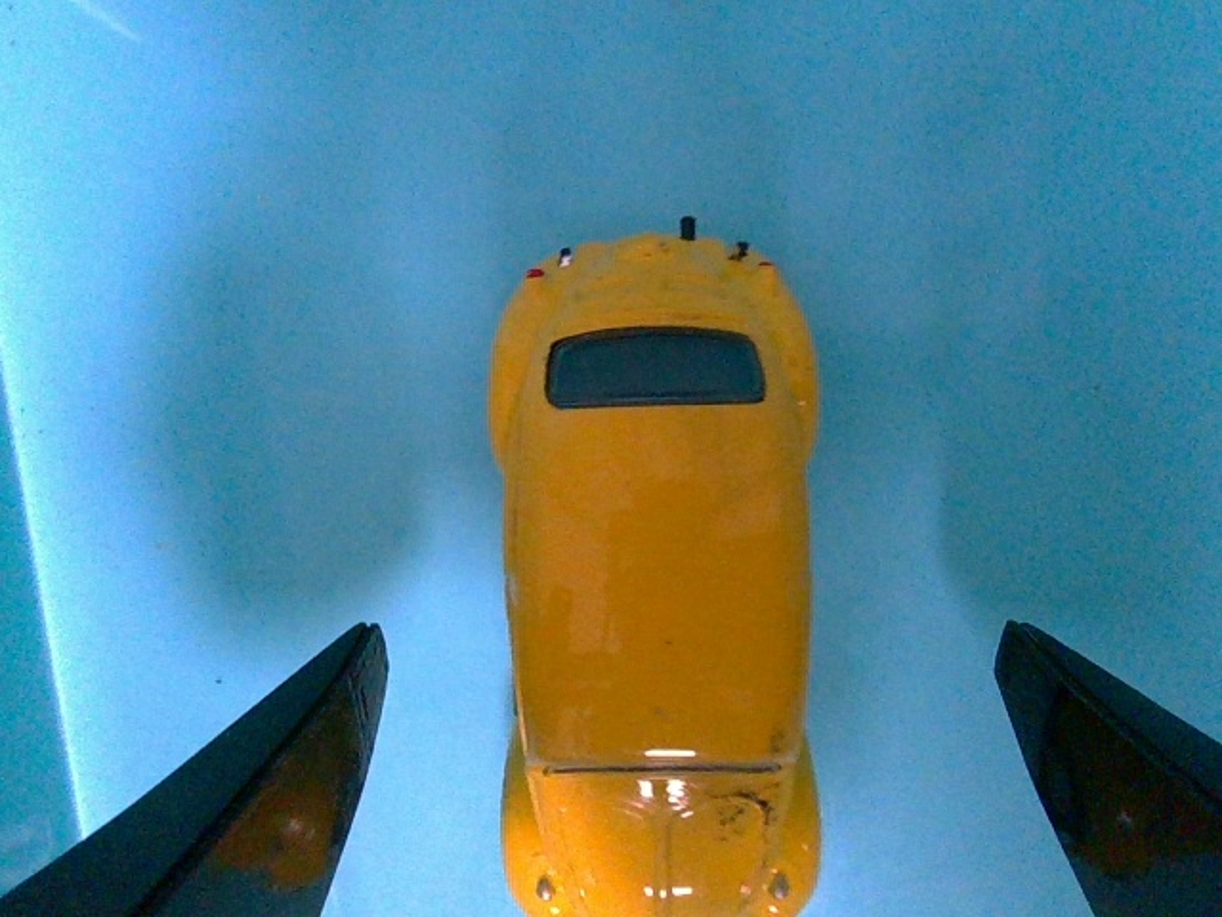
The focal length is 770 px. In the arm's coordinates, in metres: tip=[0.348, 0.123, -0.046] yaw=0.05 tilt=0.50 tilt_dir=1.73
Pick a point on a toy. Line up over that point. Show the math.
Toy: at (653, 572)
Where the gripper would land: (677, 629)
Error right in the picture: about -0.004 m
Error up in the picture: about 0.011 m
Picture right, in the arm's axes = (cos(yaw), sin(yaw)) = (cos(0.05), sin(0.05)) = (0.999, 0.050)
Picture up, in the arm's axes = (-sin(yaw), cos(yaw)) = (-0.050, 0.999)
Move = error right * picture right + error up * picture up = -0.004 * (0.999, 0.050) + 0.011 * (-0.050, 0.999) = (-0.005, 0.011) m
Goal = tip + move = (0.348, 0.123) + (-0.005, 0.011) = (0.343, 0.134) m
Length of the move = sqrt((-0.005)^2 + 0.011^2) = 0.012 m
Lined up before moving (within 0.02 m)? 0.012 < 0.02, so yes
